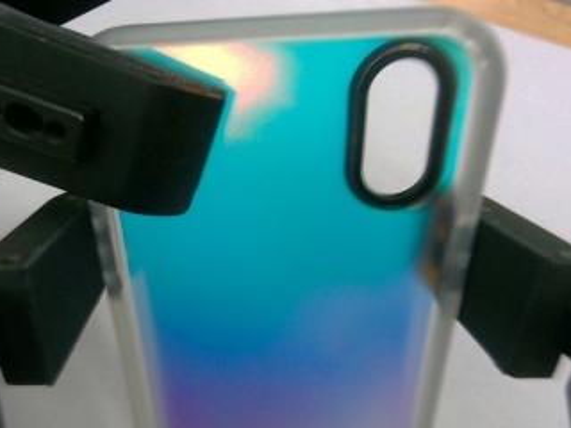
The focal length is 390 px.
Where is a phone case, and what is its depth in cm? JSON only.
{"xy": [286, 296], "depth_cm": 9.1}
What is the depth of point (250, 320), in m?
0.093
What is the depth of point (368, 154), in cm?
24.9
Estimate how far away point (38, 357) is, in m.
0.068
